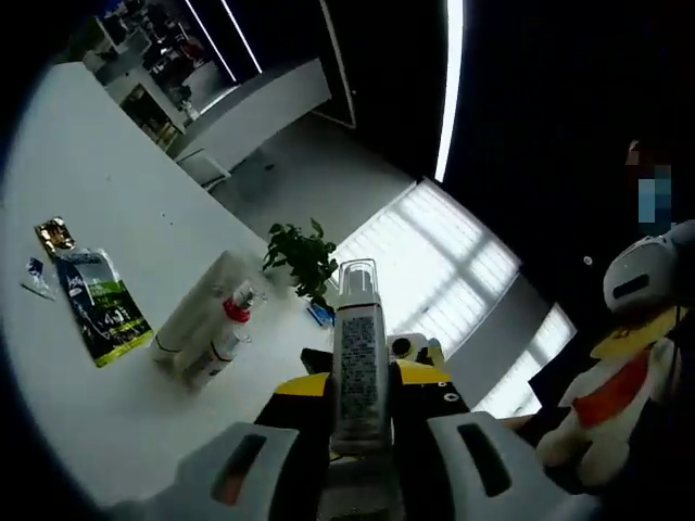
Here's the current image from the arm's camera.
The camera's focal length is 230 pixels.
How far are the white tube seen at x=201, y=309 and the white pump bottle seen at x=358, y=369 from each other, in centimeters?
Approximately 19.7 cm

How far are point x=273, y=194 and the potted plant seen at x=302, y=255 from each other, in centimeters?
Approximately 246.3 cm

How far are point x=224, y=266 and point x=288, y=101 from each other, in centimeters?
Approximately 309.4 cm

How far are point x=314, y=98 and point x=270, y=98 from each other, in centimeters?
Approximately 67.8 cm

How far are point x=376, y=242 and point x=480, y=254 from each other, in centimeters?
Approximately 126.7 cm

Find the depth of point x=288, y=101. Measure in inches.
Approximately 93.6 in

